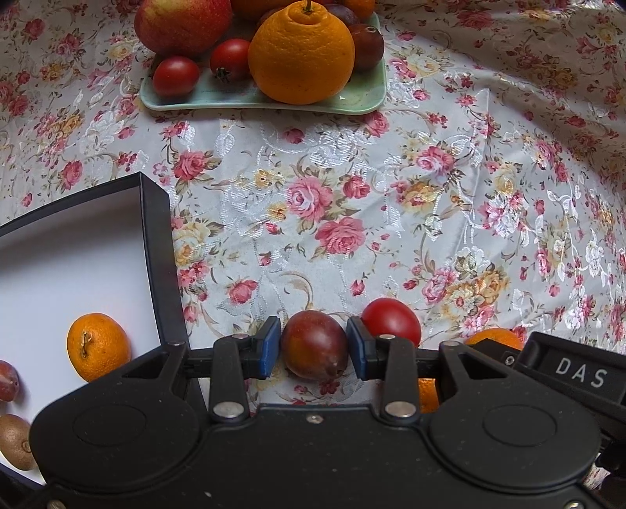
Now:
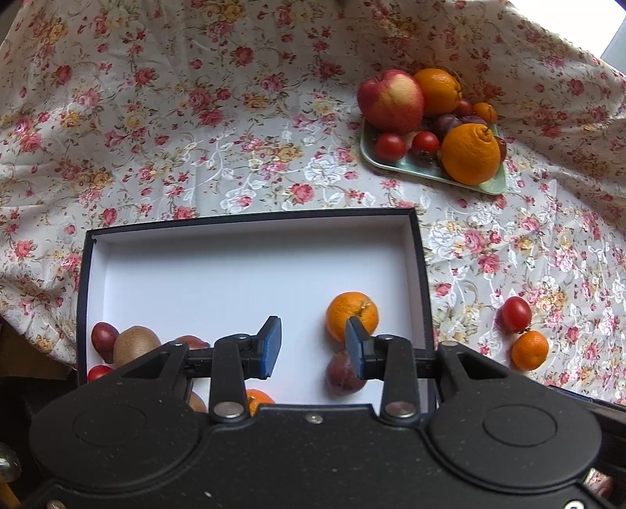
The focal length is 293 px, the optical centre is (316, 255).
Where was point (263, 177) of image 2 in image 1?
[45, 164]
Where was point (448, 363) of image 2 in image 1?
on the gripper
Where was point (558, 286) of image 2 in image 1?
[491, 262]
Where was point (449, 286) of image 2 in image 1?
[253, 285]
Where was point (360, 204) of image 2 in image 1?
[128, 171]
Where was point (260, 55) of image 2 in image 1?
[50, 20]
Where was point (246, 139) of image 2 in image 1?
[44, 119]
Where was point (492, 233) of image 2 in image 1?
[350, 180]
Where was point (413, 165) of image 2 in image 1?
[217, 93]
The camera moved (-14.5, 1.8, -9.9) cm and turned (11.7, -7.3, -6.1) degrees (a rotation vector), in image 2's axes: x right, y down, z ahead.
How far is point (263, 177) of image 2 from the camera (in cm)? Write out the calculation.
In image 1: (45, 164)
Lens distortion: too large to triangulate
Depth by eye ≈ 29.7 cm
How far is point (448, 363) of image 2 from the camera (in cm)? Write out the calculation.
In image 1: it moves with the camera, so can't triangulate
Depth by eye ≈ 8.0 cm
